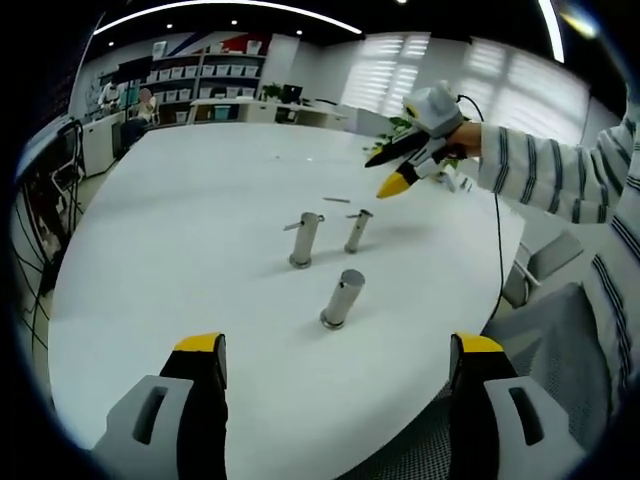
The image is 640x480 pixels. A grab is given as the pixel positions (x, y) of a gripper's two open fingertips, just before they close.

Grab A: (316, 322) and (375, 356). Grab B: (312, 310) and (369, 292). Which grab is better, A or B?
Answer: B

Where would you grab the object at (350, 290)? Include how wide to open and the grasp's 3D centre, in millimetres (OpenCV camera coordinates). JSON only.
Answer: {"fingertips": [[321, 290], [363, 311]], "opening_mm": 42, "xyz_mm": [7, 50, 182]}

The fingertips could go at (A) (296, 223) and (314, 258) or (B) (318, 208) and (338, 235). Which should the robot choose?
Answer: A

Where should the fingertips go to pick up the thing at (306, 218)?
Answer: [[295, 222], [317, 259]]

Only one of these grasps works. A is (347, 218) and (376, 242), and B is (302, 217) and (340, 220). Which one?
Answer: A

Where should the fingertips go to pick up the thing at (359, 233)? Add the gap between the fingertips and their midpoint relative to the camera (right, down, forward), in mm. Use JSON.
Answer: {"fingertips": [[340, 229], [376, 233]], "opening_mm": 52, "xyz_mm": [32, -17, 276]}

